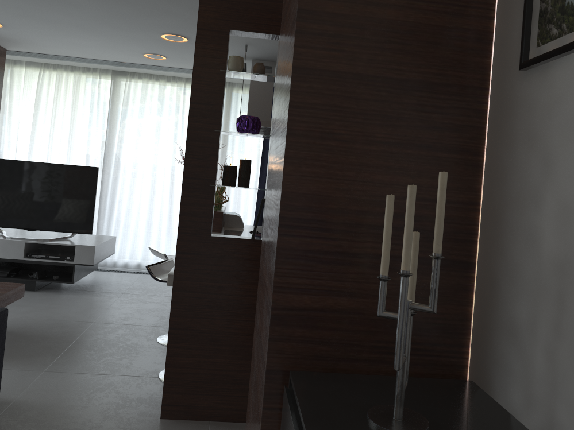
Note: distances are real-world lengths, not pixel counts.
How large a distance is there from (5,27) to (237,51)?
2.23 meters

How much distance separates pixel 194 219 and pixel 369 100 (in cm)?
181

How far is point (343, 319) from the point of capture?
1.09 m

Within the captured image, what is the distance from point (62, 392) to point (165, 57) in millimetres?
3619

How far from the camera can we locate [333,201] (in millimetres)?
1070

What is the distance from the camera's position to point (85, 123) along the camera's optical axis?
21.4 ft

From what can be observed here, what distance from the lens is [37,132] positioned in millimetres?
6466

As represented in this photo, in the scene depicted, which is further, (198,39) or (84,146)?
(84,146)

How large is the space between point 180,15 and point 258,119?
1.73m

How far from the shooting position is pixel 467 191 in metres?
1.10

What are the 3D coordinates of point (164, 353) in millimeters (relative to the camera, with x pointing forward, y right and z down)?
(3741, -882, 991)

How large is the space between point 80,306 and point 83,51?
2752 mm

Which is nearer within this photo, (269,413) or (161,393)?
(269,413)

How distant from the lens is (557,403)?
0.83 meters

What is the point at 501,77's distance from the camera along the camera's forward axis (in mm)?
1040

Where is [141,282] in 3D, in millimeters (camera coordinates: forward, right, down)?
(5993, -1698, 776)

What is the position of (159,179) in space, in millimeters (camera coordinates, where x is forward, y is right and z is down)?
(6647, -1676, -469)

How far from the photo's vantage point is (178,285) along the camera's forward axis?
274cm

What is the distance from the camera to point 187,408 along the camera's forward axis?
9.15 ft

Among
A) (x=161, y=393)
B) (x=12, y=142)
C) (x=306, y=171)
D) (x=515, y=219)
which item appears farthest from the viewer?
(x=12, y=142)

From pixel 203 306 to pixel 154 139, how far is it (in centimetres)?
430

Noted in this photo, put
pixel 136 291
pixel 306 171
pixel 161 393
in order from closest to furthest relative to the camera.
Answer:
pixel 306 171 < pixel 161 393 < pixel 136 291

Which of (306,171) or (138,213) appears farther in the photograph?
(138,213)
